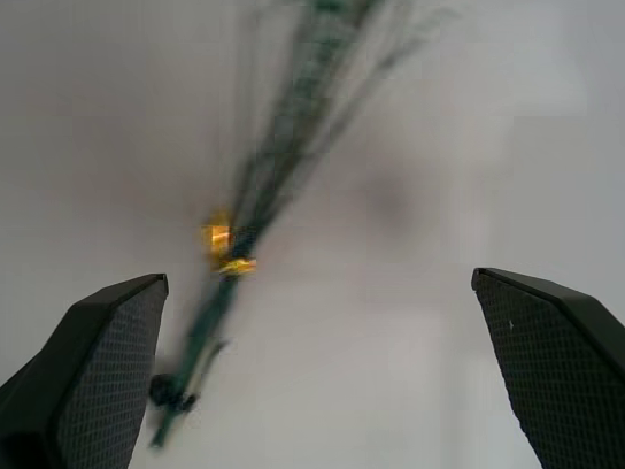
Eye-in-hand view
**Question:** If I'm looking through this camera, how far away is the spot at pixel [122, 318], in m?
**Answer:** 0.075 meters

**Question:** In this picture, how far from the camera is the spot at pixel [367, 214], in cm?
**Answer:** 11.3 centimeters

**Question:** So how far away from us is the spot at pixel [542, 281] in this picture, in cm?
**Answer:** 8.8 centimeters

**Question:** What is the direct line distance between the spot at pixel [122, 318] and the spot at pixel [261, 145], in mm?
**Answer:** 55 millimeters

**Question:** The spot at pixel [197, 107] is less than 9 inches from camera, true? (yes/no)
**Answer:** yes

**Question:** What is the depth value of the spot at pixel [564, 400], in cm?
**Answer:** 7.3 centimeters

